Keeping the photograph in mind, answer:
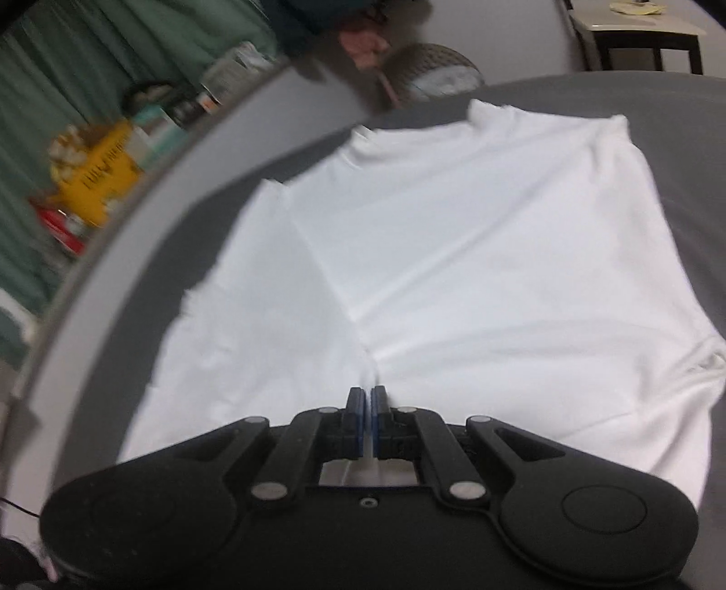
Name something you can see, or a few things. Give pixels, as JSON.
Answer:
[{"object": "grey worktop", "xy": [689, 150]}]

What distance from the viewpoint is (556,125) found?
0.719 feet

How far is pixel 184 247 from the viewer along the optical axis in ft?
1.712

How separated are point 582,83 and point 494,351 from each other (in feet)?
1.070

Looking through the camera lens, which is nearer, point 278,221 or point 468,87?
point 278,221

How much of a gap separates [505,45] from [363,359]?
154.2 cm

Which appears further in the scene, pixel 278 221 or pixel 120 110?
pixel 120 110

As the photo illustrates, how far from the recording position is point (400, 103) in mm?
1222

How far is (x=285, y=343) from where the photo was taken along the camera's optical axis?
9.41 inches

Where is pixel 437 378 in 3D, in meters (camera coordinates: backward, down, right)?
(-0.166, 0.031, 0.034)

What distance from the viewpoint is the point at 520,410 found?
0.136 metres

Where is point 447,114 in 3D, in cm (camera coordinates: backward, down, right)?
(-32.4, -22.6, 8.7)

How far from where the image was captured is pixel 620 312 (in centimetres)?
13.1

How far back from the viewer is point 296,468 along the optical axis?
0.206 ft

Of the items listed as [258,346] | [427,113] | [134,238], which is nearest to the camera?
[258,346]

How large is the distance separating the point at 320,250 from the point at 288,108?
1039mm

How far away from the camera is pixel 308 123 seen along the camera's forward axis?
3.638 feet

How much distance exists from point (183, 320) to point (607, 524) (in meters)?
0.413
